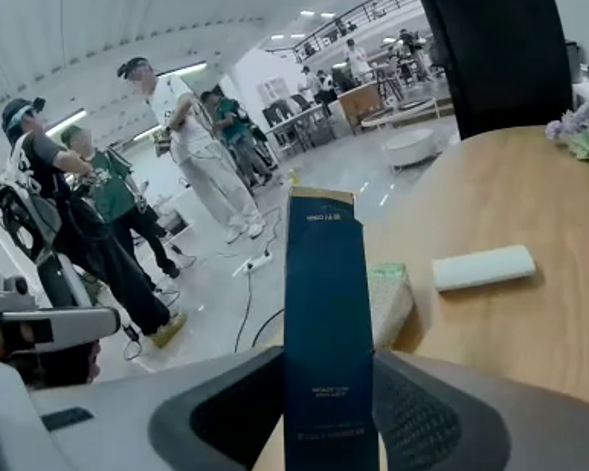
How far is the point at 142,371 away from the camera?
3.889 ft

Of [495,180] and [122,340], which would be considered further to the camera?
[122,340]

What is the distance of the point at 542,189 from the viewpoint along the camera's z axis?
23.4 cm

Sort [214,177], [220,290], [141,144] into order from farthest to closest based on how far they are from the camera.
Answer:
[141,144] > [214,177] > [220,290]

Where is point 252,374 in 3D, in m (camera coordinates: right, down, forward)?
(-0.017, 0.053, 0.082)

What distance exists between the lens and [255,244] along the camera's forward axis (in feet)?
6.116

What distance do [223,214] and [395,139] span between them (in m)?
1.636

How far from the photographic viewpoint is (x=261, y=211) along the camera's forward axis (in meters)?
2.539

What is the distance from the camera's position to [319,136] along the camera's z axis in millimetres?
4707

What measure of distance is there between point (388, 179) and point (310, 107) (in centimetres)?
376.3

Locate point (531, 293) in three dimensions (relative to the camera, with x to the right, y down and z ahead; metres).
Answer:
(0.228, 0.057, 0.152)

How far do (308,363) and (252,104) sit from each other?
18.715ft

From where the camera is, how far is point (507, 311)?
0.157 m

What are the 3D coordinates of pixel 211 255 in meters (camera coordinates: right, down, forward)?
(-0.802, 0.187, 2.203)

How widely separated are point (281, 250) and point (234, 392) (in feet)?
4.848

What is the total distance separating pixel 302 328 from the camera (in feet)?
0.343

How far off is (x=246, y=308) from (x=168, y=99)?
1.574 m

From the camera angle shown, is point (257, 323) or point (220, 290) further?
point (220, 290)

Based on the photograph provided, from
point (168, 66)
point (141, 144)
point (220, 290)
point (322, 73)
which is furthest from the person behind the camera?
point (141, 144)

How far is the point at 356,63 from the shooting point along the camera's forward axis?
4.073 metres

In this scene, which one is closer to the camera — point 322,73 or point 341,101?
point 341,101

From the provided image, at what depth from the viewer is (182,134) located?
161.6 centimetres

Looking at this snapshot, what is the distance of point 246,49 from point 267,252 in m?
4.876
